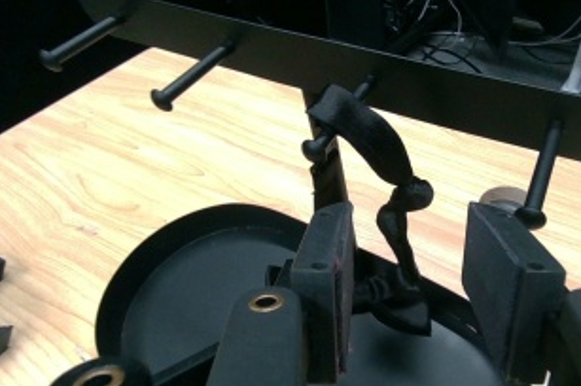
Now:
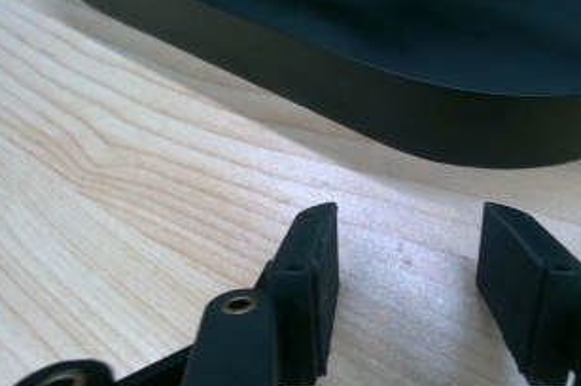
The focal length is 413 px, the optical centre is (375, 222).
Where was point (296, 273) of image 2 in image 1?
on the gripper
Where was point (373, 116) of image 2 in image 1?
out of view
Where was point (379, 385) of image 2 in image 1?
out of view
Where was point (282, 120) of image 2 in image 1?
out of view
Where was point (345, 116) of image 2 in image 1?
out of view
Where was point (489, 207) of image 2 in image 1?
on the gripper
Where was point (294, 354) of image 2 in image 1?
on the gripper
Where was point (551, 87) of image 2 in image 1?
out of view
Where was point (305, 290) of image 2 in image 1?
on the gripper
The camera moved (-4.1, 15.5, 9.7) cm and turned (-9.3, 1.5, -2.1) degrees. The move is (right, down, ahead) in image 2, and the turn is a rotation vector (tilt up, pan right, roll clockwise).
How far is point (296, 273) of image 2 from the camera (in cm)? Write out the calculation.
Same point in image 1: it moves with the camera, so can't triangulate
Depth ≈ 6.8 cm
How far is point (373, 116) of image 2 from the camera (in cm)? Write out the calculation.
Same point in image 1: out of view, so can't triangulate
Depth ≈ 12.6 cm
